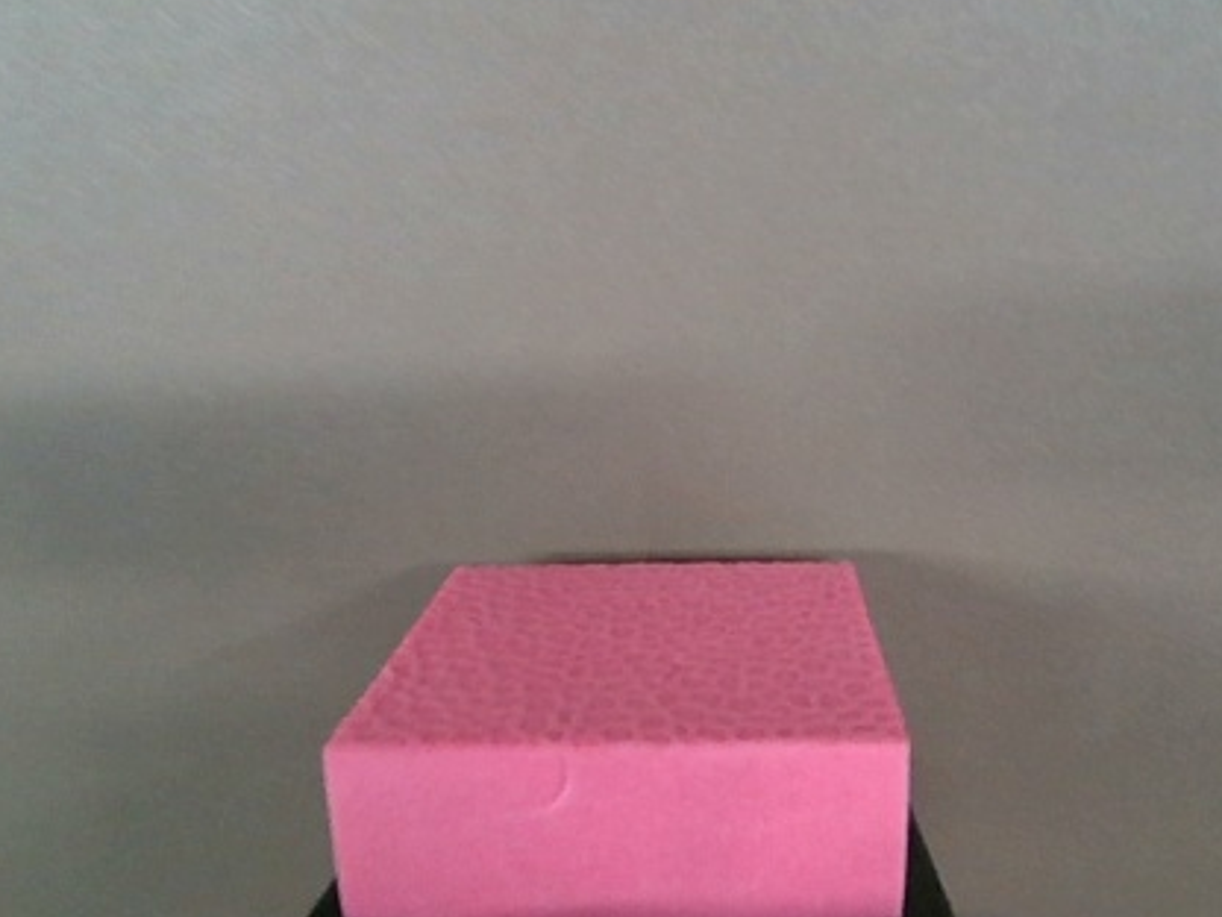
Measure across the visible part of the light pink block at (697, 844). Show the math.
True span ~ 6.0 cm
Opposite edges: (336, 844), (903, 844)
Span in pixels = 903 - 336 = 567 px
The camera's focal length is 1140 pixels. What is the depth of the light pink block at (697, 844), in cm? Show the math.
Distance from the camera = focal length * true span / span in pixels = 1140 * 6.0 / 567 = 12.1 cm
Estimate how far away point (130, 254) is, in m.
0.175
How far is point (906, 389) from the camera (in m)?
0.178
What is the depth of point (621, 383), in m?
0.177
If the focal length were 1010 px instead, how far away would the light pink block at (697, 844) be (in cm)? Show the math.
Distance from the camera = focal length * true span / span in pixels = 1010 * 6.0 / 567 = 10.7 cm
